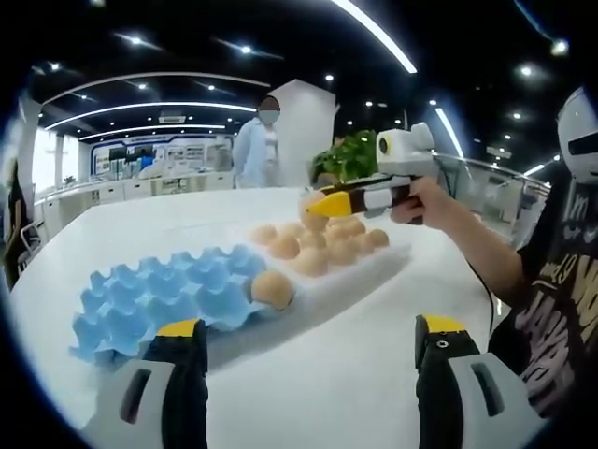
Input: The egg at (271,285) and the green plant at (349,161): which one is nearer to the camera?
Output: The egg sits closer.
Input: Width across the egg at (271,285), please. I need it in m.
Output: Approximately 0.039m.
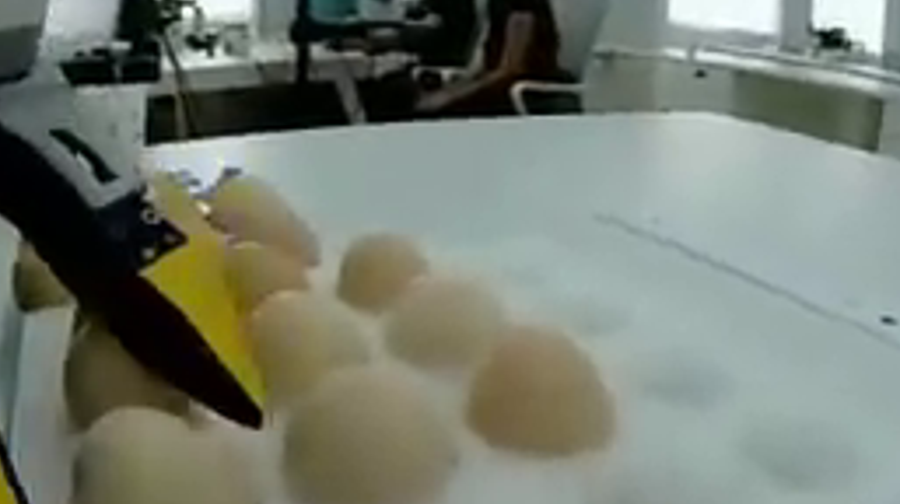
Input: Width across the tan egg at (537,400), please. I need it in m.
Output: Approximately 0.039m.
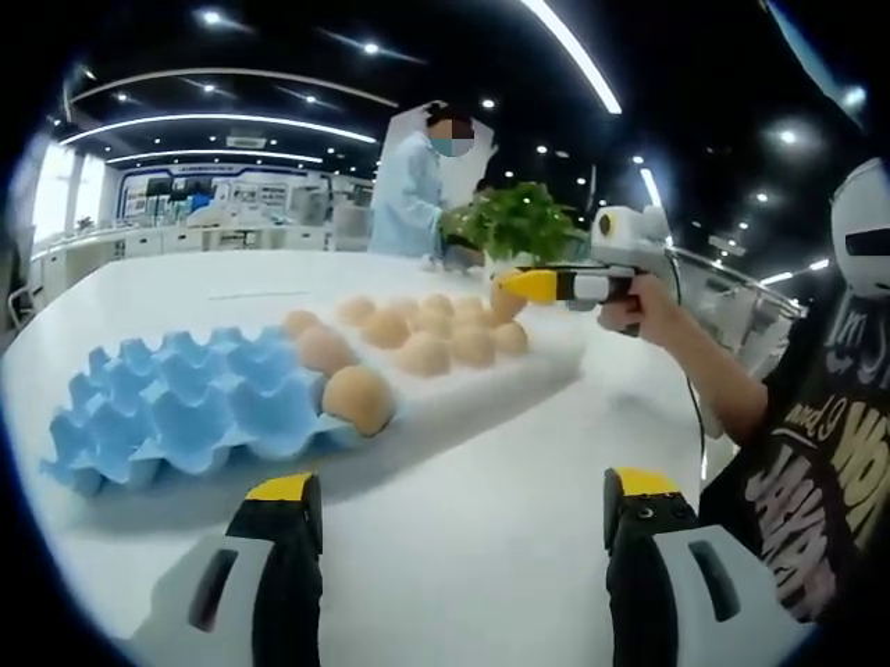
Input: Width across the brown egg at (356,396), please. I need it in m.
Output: Approximately 0.038m.
